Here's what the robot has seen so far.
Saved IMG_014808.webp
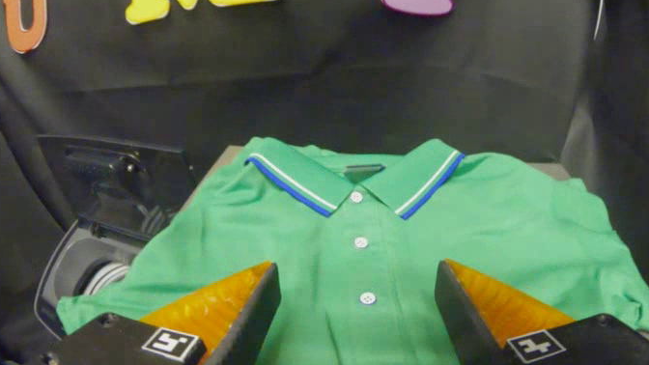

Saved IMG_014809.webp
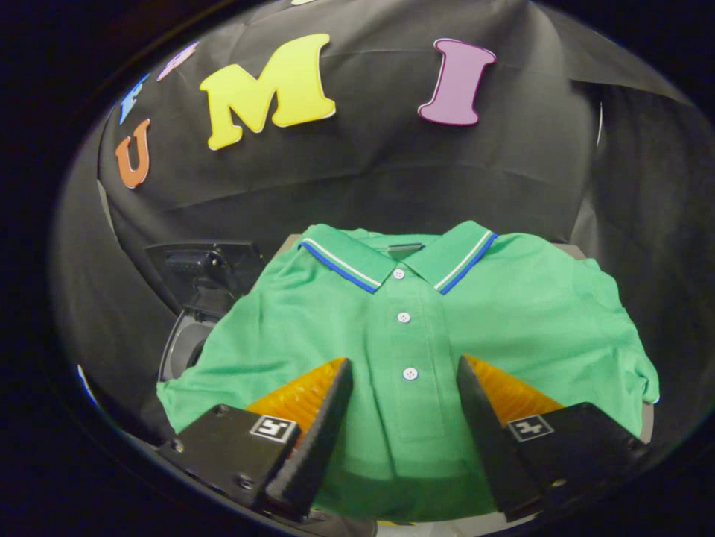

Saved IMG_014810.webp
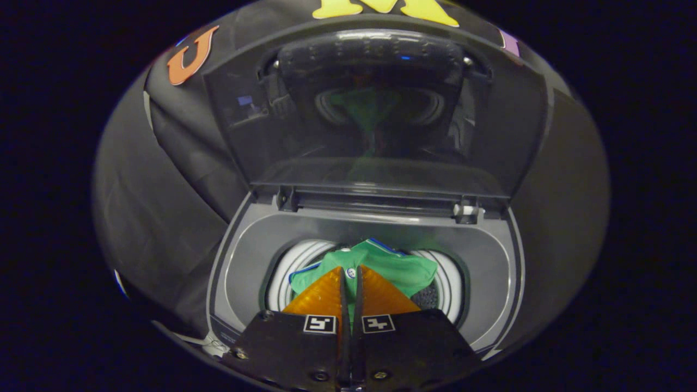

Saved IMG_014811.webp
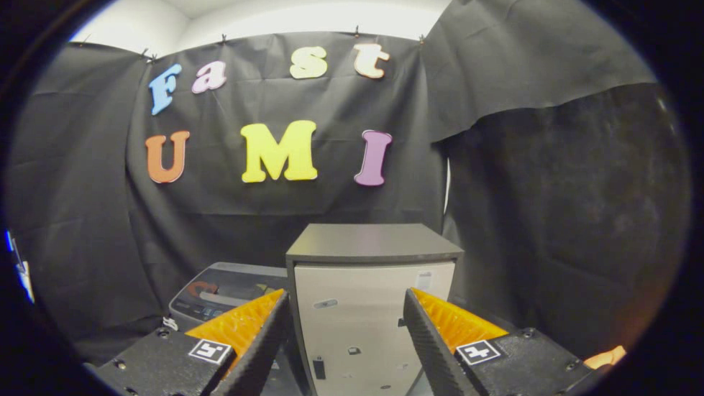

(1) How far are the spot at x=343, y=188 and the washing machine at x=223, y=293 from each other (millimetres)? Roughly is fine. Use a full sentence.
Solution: The real-world distance between the spot at x=343, y=188 and the washing machine at x=223, y=293 is approximately 720 mm.
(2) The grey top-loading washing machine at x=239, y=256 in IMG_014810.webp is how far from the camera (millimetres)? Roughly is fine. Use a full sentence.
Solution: The depth of the grey top-loading washing machine at x=239, y=256 in IMG_014810.webp is 162 mm.
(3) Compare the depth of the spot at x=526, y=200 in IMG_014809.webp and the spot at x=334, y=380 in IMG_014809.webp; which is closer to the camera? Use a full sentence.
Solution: Looking at the spot at x=526, y=200 in IMG_014809.webp and the spot at x=334, y=380 in IMG_014809.webp, what sits nearer the lens is the spot at x=334, y=380 in IMG_014809.webp.
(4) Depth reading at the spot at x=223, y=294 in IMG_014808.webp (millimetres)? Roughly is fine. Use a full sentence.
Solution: The distance between the lens and the spot at x=223, y=294 in IMG_014808.webp is 118 mm.
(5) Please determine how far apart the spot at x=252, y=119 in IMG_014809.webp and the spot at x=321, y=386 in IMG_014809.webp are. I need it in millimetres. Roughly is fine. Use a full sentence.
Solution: A straight line from the spot at x=252, y=119 in IMG_014809.webp to the spot at x=321, y=386 in IMG_014809.webp would be 620 mm long.
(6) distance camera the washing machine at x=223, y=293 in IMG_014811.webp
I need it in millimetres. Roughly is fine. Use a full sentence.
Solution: Seen from the camera, the washing machine at x=223, y=293 in IMG_014811.webp lies at a depth of 616 mm.
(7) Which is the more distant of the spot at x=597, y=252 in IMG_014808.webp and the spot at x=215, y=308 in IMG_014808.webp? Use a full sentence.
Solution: From the camera's viewpoint, the farther of the spot at x=597, y=252 in IMG_014808.webp and the spot at x=215, y=308 in IMG_014808.webp is the spot at x=597, y=252 in IMG_014808.webp.
